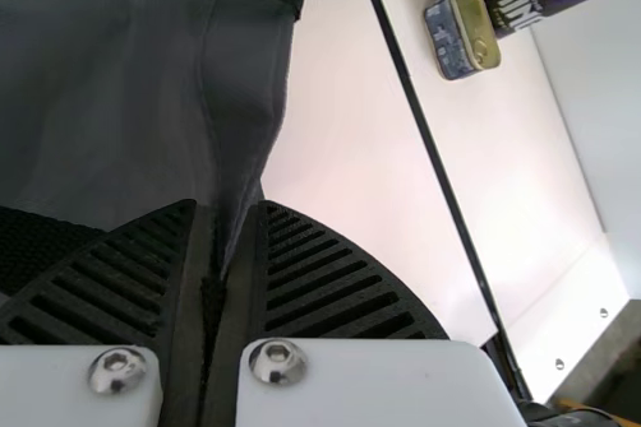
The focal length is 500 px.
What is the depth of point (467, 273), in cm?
55.0
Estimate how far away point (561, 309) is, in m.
0.64
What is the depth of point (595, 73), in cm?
68.5
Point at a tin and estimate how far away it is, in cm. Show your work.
Pixel: (459, 24)
Endpoints: (431, 41), (491, 22)
Size in the image = √((491 − 431)² + (41 − 22)²) = 63 px
Real size ≈ 6.8 cm
Depth = focal length × real size / size in the image = 500 × 6.8 / 63 = 54.0 cm
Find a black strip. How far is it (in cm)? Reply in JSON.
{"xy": [436, 158], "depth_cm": 55.9}
